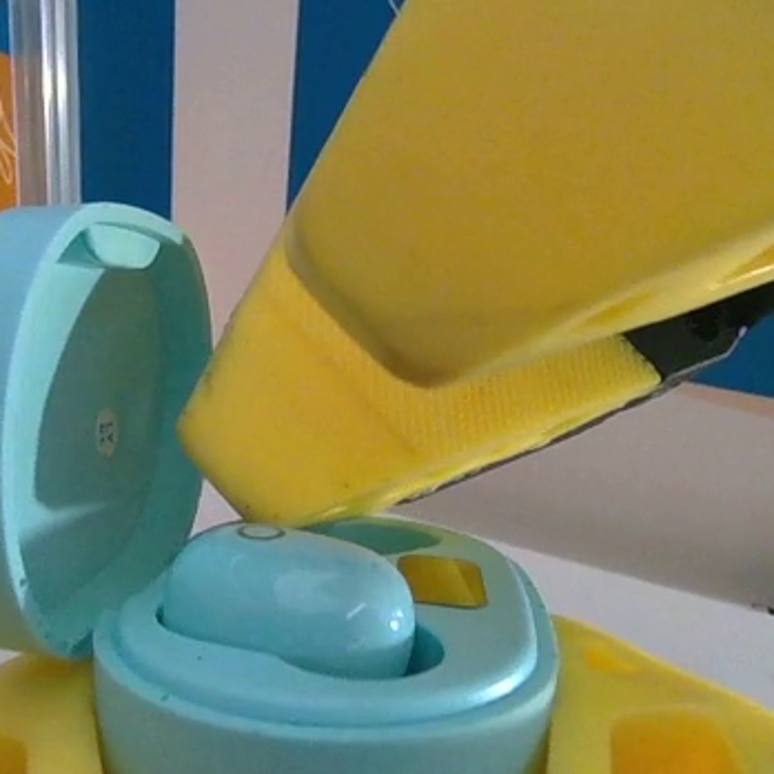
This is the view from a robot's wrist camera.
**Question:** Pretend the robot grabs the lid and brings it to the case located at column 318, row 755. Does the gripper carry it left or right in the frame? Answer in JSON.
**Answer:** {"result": "right"}

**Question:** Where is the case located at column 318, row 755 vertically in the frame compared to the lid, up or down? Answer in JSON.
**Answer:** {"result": "down"}

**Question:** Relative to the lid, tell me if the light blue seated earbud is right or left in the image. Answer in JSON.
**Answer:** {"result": "right"}

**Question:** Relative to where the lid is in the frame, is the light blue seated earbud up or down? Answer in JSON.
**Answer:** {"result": "down"}

